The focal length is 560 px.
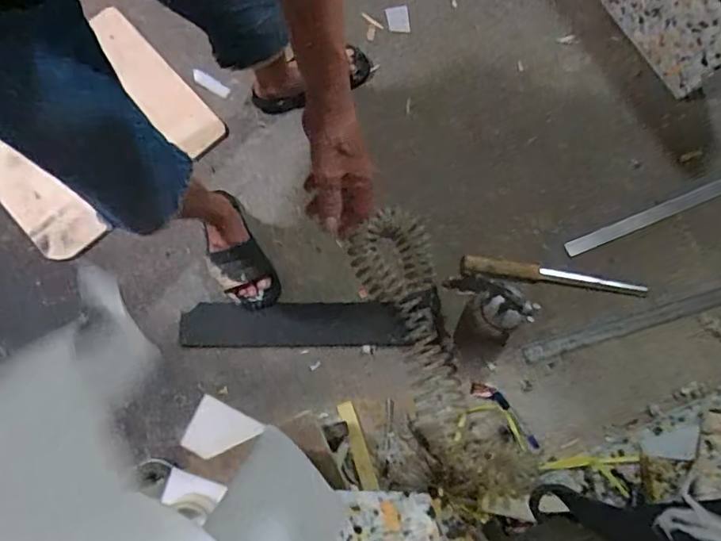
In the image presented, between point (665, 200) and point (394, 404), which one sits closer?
point (394, 404)

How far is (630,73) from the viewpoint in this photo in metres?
1.33

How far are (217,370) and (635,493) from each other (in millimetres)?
823

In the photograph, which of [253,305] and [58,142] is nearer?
[58,142]

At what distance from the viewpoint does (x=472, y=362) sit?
1162mm

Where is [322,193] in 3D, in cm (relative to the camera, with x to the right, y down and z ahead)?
(-3.8, -7.7, 56.1)

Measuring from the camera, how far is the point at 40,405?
0.36m

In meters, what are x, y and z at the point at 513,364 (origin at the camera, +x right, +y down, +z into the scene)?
(0.320, 0.197, 1.175)

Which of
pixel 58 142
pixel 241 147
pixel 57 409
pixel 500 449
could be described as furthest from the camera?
pixel 241 147

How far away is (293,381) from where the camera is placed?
45.02 inches

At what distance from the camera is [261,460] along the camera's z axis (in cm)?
68.7

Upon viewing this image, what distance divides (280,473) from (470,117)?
3.016ft

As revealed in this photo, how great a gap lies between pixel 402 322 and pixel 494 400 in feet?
0.80

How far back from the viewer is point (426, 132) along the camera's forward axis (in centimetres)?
126.0

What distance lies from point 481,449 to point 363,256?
45.6cm

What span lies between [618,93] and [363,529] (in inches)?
42.03

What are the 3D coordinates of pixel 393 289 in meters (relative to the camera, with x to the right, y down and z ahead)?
(0.069, 0.039, 1.183)

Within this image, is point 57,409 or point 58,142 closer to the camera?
point 57,409

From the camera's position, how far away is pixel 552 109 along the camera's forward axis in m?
1.27

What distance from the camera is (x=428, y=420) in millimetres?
1119

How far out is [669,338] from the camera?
3.991 ft

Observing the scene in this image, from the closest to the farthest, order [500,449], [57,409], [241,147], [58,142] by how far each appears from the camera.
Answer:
[57,409] < [58,142] < [500,449] < [241,147]

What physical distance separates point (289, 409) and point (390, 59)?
815mm
